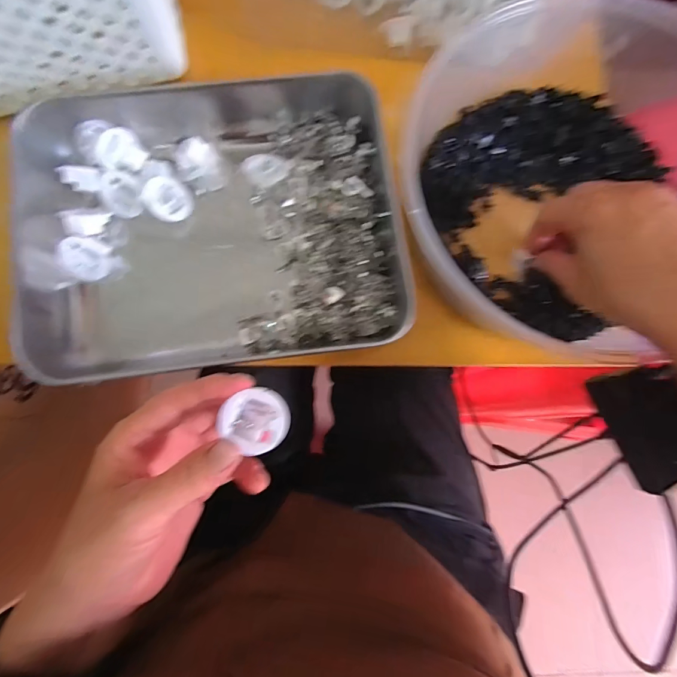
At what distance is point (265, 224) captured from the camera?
297mm

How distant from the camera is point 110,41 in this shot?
10.12 inches

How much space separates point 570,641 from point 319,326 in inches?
23.77

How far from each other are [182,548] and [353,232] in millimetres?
238

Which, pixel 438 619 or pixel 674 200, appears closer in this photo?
pixel 674 200

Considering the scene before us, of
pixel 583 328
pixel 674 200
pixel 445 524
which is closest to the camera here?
pixel 674 200

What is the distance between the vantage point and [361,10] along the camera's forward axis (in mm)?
322

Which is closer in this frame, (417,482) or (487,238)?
(487,238)

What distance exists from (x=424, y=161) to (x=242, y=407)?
0.750ft

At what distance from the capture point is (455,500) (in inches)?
14.65

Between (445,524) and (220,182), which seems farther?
(445,524)

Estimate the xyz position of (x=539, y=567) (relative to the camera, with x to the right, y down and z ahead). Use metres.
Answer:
(0.310, 0.353, 0.592)

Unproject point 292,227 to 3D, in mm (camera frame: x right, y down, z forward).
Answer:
(-36, -87, 298)

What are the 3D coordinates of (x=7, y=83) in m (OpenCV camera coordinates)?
(-0.231, -0.178, 0.260)

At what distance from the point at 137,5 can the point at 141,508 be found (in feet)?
1.00

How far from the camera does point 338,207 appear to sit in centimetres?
29.4

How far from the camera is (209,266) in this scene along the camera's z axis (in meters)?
0.29

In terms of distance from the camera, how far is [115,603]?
17.9cm

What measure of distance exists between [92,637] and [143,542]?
64 millimetres

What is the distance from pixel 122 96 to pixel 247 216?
0.12m

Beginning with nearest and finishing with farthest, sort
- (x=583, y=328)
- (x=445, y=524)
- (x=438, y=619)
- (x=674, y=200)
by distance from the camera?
1. (x=674, y=200)
2. (x=438, y=619)
3. (x=583, y=328)
4. (x=445, y=524)

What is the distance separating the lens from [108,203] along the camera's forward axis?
0.921 feet

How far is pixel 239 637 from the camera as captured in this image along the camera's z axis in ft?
0.63
